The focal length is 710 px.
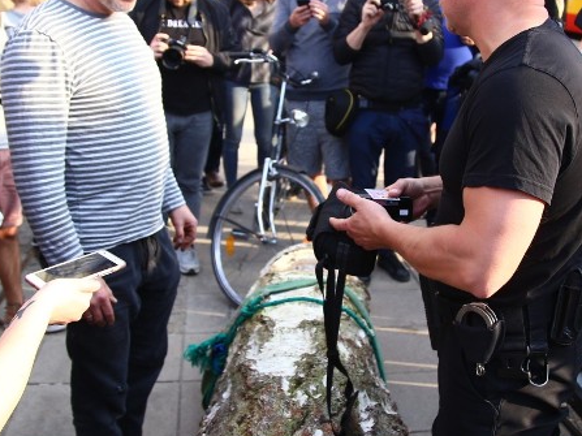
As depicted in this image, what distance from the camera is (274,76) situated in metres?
5.58

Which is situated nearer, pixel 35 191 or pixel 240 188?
pixel 35 191

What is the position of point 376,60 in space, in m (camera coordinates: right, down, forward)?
(0.58, -1.06, 4.69)

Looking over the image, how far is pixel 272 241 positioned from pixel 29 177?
2.76 metres

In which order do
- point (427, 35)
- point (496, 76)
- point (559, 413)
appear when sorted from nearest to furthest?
point (496, 76) < point (559, 413) < point (427, 35)

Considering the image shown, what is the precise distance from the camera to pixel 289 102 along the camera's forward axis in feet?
17.6

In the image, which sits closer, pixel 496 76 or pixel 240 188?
pixel 496 76

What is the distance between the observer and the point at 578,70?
1.67m

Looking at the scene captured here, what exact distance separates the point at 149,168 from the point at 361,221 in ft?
3.30

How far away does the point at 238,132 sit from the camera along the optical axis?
6079 millimetres

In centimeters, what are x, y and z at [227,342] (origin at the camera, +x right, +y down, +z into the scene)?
(-27, 53, 307)

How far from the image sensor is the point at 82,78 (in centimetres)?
232

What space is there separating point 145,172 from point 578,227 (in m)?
1.50

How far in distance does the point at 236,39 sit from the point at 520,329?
4567mm

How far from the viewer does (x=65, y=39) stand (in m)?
2.28

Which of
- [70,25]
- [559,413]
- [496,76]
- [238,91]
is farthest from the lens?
[238,91]

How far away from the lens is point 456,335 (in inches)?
72.6

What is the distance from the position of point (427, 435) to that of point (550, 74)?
227 centimetres

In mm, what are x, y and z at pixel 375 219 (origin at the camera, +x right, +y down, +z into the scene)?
(226, 2, 1887)

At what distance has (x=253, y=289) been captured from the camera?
11.5 feet

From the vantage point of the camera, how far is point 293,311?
3.02 metres

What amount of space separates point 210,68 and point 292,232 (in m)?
1.46

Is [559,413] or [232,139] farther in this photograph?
[232,139]
